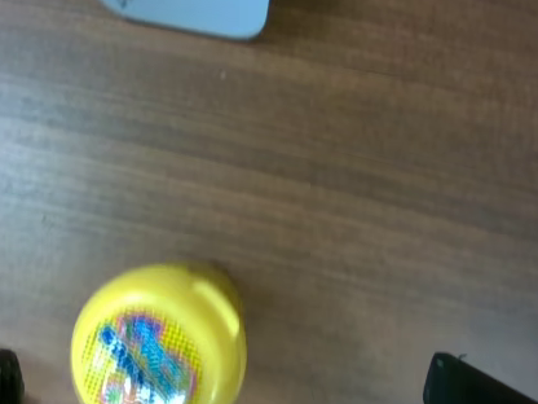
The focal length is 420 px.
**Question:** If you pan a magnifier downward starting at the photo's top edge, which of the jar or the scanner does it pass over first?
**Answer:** The scanner

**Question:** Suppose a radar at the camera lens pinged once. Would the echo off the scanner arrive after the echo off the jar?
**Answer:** Yes

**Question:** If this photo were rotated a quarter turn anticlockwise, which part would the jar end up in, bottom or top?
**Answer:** Bottom

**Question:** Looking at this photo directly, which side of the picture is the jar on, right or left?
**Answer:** Left

